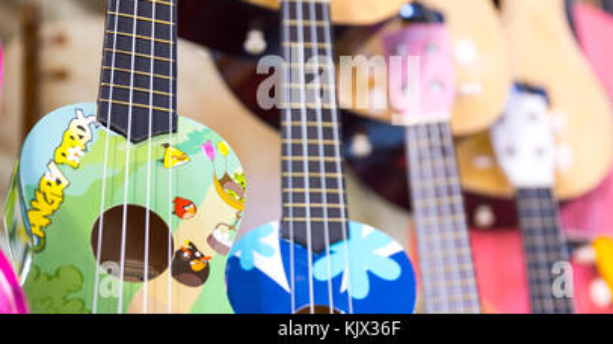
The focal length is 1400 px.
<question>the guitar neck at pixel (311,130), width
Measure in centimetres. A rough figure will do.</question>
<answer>approx. 5cm</answer>
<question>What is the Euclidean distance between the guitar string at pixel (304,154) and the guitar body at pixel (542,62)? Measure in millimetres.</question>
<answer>approx. 451mm</answer>
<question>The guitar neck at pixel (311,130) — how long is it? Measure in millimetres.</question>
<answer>approx. 195mm</answer>
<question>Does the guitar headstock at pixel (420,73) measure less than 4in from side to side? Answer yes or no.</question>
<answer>yes</answer>
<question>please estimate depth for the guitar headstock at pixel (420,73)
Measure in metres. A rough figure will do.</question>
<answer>approx. 1.29m</answer>
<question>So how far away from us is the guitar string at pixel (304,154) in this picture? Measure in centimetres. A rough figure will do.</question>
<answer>approx. 108cm</answer>
